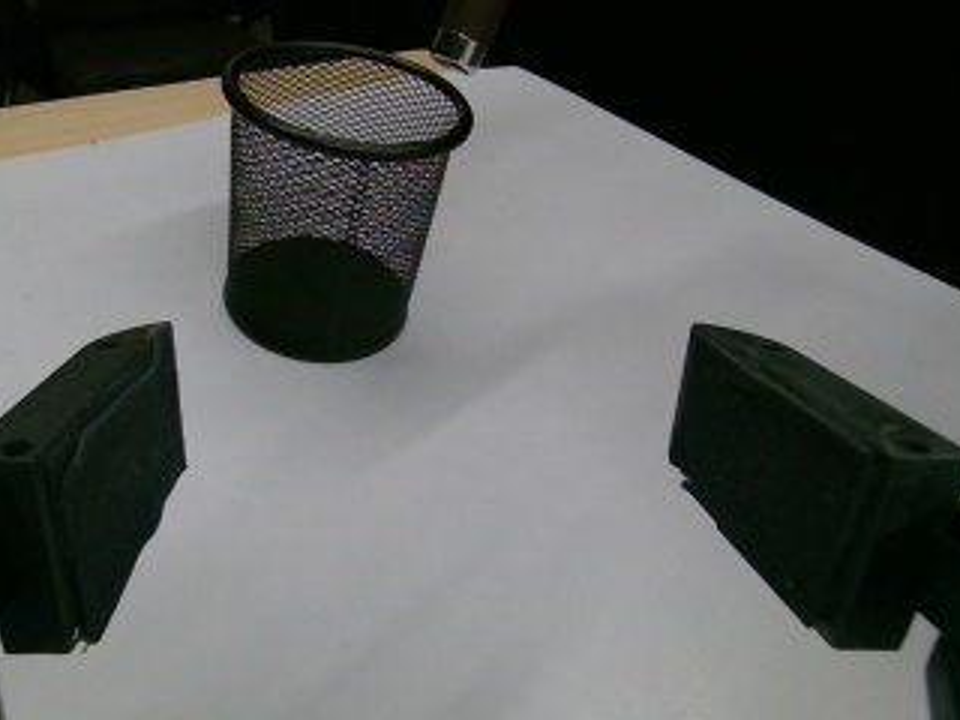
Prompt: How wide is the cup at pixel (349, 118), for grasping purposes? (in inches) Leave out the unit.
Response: 3.0

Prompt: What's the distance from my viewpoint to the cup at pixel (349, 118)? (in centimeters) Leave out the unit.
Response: 27.2

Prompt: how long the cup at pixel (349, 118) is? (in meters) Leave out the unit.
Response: 0.126

